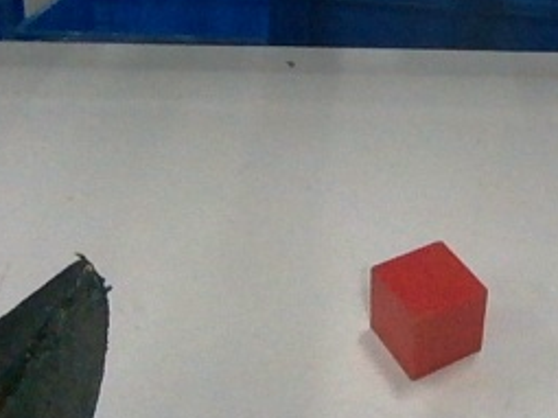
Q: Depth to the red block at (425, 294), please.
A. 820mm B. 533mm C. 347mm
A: C
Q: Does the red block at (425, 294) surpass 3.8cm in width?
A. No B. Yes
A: B
